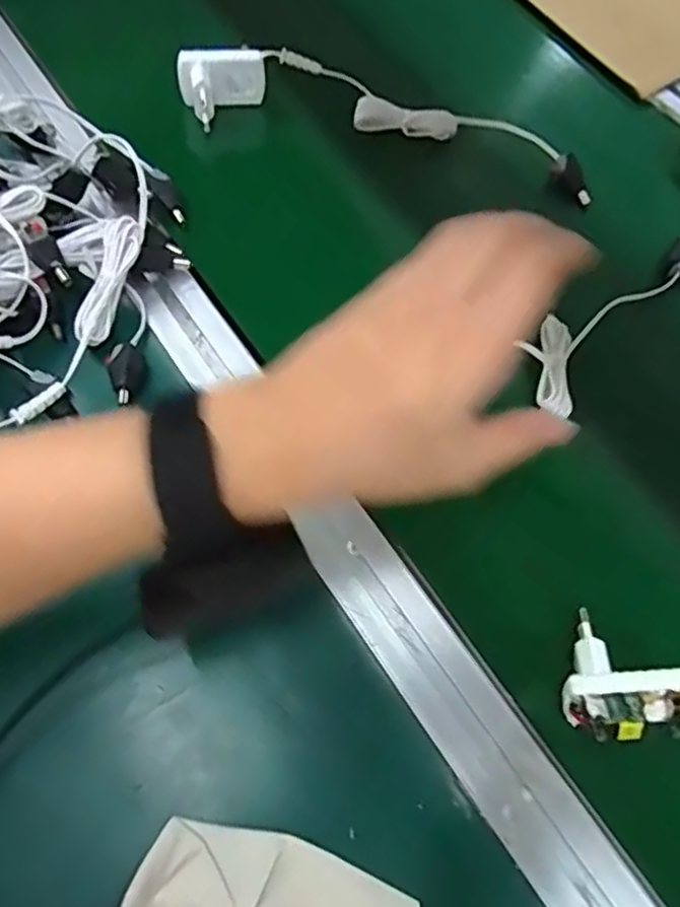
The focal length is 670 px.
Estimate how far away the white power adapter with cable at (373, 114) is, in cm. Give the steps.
Endpoints: (176, 75), (575, 157)
Physical size ~ 29.1 cm
Size in the image = sqrt((575 - 176)**2 + (157 - 75)**2) = 407 px
Distance from the camera = focal length * physical size / size in the image = 670 * 29.1 / 407 = 47.9 cm
